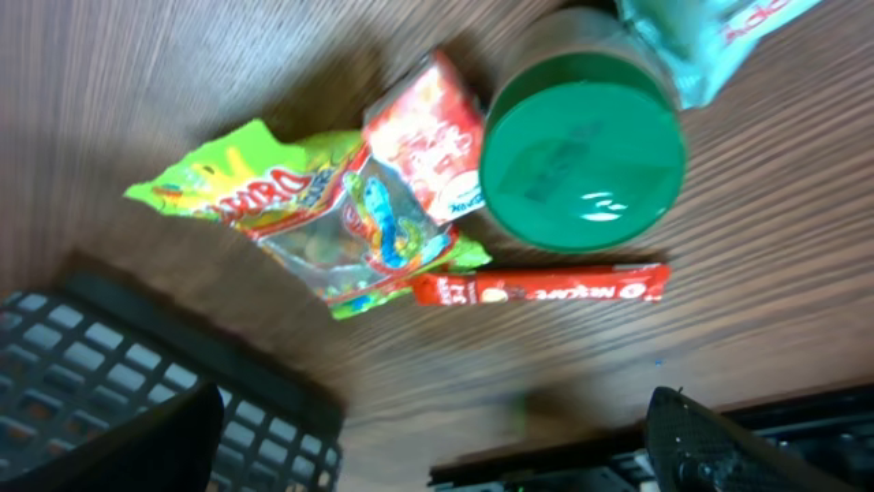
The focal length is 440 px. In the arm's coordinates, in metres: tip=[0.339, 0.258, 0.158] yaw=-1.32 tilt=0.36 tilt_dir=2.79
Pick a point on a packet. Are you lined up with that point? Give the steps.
Packet: at (317, 202)
Spot straight below the gripper: (485, 188)
Error right in the image ≈ -0.100 m
Error up in the image ≈ -0.063 m
Image right, in the arm's axes = (cos(yaw), sin(yaw)) = (cos(-1.32), sin(-1.32)) = (0.248, -0.969)
Image up, in the arm's axes = (-sin(yaw), cos(yaw)) = (0.969, 0.248)
Move = error right × image right + error up × image up = -0.100 × (0.248, -0.969) + (-0.063) × (0.969, 0.248) = (-0.086, 0.081) m
Target = tip + move = (0.339, 0.258) + (-0.086, 0.081) = (0.253, 0.339) m
Length of the move = √((-0.086)² + 0.081²) = 0.118 m
Lined up (within 0.02 m)? 0.118 ≥ 0.02, so no
